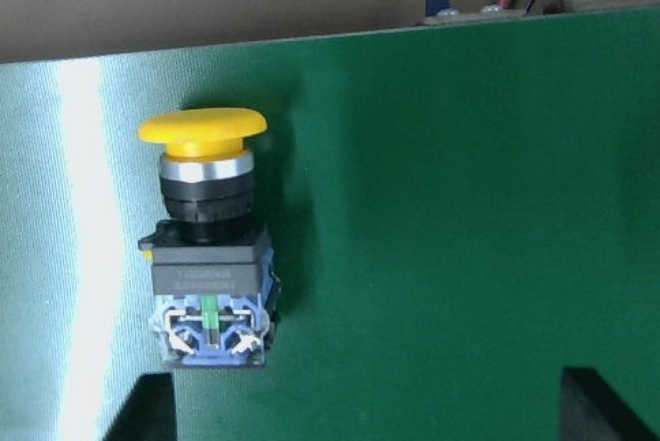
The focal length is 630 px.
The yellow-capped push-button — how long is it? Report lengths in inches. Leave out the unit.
1.4

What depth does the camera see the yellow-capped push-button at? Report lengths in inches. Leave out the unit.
7.4

